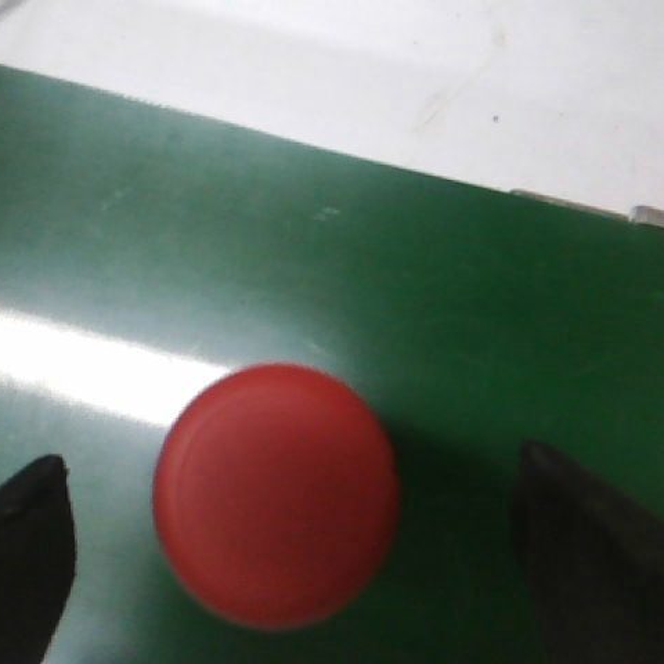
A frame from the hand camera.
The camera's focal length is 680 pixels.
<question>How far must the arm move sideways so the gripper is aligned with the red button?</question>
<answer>4 millimetres to the left</answer>
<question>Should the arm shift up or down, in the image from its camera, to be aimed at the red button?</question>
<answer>up</answer>
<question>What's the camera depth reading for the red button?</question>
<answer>102 millimetres</answer>
